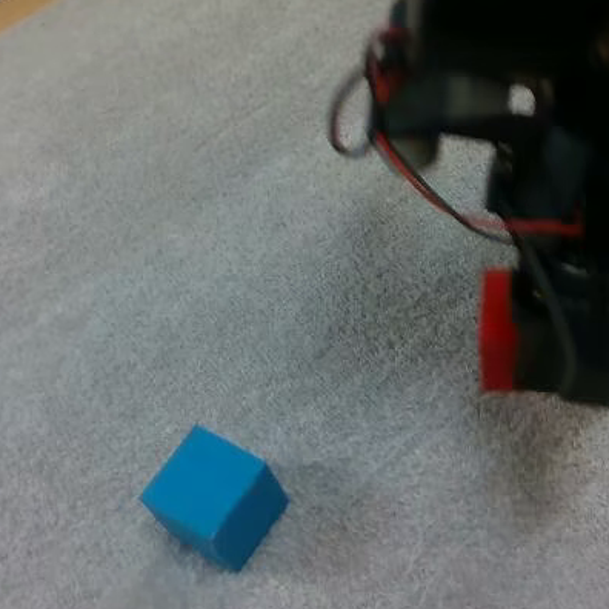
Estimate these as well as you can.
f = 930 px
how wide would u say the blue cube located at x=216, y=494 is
Approximately 0.039 m
